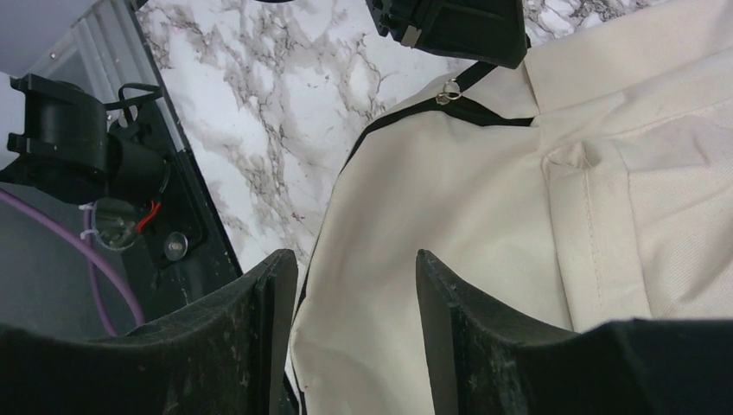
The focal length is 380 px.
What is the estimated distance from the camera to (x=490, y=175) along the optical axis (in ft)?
0.790

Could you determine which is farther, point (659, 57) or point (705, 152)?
point (659, 57)

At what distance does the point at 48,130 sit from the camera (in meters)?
0.279

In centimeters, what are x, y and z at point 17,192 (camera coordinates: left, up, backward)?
(46.9, 2.4, -49.5)

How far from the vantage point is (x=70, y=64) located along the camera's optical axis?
500 mm

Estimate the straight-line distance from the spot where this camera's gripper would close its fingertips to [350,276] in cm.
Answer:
5.4

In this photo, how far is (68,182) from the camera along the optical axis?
0.303m

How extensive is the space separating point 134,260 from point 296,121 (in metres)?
0.238

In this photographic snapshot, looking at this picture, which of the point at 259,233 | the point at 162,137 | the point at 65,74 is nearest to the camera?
the point at 259,233

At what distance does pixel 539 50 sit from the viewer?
0.266m

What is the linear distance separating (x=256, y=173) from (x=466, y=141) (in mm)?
224

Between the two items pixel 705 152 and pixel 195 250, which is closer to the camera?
pixel 705 152

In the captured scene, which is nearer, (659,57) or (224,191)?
(659,57)

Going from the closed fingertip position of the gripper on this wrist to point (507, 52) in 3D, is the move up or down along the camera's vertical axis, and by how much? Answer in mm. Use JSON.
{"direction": "up", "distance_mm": 108}

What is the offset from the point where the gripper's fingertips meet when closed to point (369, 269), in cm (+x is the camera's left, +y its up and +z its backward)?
(-0.6, -1.4, -6.0)

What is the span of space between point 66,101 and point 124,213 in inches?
6.33

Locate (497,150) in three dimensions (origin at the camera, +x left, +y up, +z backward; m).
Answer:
(-0.083, 0.038, -0.240)

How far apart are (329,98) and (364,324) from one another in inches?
9.03

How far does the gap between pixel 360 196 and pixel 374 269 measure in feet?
0.142

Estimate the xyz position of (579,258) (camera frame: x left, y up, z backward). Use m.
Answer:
(-0.114, -0.026, -0.201)

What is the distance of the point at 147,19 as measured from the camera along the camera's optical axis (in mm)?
468

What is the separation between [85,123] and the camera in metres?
0.303

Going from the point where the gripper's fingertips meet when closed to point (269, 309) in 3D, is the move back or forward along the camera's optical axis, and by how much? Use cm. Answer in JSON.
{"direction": "back", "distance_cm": 4.2}

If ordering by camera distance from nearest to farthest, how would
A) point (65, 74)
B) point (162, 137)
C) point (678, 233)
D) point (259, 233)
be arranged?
point (678, 233)
point (259, 233)
point (162, 137)
point (65, 74)

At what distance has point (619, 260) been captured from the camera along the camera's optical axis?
19.4 cm

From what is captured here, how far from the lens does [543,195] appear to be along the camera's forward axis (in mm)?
231

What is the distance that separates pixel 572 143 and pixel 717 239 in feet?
0.299
